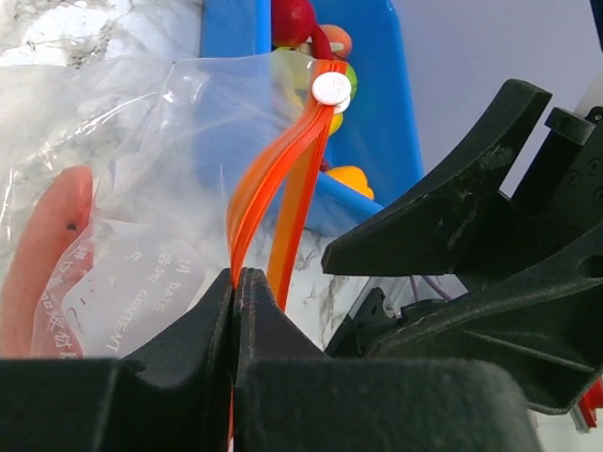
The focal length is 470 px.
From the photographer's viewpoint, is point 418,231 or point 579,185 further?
point 418,231

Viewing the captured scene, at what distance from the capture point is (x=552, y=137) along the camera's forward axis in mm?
212

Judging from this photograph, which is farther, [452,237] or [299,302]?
[299,302]

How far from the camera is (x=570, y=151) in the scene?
0.202 meters

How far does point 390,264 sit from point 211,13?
419 mm

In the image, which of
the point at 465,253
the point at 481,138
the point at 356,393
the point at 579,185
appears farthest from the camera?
the point at 465,253

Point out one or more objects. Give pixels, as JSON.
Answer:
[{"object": "zipper", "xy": [273, 172]}, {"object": "red chili", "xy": [33, 269]}]

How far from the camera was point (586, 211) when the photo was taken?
192 mm

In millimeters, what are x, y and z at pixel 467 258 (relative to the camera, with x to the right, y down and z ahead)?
(83, 16, 241)

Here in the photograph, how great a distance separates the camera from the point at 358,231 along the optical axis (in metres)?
0.215

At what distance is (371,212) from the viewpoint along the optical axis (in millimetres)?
483

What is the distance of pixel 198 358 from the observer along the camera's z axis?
7.7 centimetres

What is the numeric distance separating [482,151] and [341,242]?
74mm

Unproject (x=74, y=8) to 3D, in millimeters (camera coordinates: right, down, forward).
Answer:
(-208, -199, 402)

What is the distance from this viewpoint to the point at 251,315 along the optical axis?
10.2 centimetres

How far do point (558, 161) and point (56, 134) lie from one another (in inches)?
13.57

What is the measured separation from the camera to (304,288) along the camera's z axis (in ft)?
1.843

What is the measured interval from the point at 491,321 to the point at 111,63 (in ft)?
1.292
